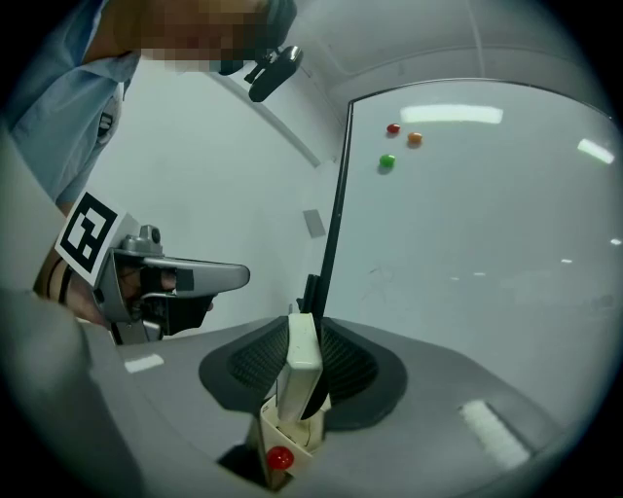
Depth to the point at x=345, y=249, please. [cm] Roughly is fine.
24 cm

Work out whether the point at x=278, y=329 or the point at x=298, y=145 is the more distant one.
The point at x=298, y=145

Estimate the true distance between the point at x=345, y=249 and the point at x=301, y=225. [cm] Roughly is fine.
90 cm

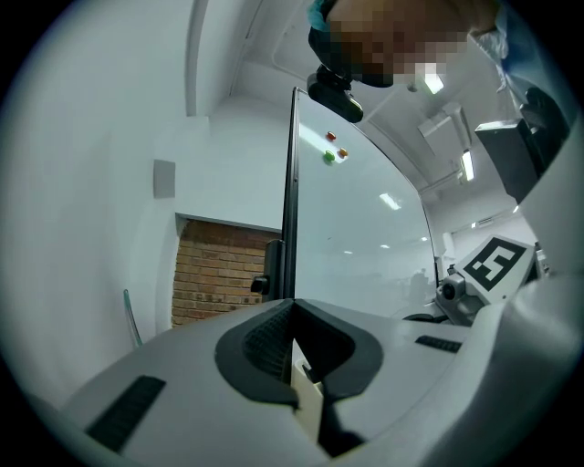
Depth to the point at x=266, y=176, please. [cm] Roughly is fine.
107 cm

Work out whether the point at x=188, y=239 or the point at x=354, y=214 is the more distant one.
The point at x=188, y=239

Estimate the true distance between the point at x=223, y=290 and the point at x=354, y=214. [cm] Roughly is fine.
92 cm

